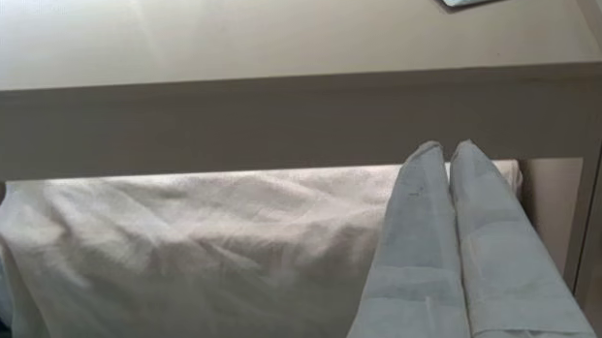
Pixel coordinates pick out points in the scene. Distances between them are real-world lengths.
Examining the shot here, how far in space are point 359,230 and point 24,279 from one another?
1.521 feet

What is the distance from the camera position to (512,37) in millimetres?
528

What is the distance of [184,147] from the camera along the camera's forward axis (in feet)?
1.93

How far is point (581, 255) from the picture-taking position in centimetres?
62.9

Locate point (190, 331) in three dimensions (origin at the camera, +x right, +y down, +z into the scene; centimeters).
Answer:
(-14.9, 22.5, 89.4)

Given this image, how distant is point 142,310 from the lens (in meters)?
0.91

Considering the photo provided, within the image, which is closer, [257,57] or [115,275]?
[257,57]

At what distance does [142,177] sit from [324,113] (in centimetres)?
44.3

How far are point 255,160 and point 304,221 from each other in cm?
26.9

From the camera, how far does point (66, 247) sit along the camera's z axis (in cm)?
90.3

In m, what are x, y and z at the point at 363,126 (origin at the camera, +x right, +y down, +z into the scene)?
(0.055, -0.037, 0.549)

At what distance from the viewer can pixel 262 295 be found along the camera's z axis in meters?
0.85

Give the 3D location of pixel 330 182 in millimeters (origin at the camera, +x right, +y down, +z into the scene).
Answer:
(42, 19, 863)

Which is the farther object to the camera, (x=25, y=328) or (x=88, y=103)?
(x=25, y=328)

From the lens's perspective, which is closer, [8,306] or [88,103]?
[88,103]

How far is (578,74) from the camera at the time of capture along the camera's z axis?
19.21 inches

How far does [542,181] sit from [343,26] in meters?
0.33

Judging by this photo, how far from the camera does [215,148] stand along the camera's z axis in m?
0.59

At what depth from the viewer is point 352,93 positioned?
20.78 inches

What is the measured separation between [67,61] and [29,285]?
434 millimetres

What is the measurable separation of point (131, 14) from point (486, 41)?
1.166 ft
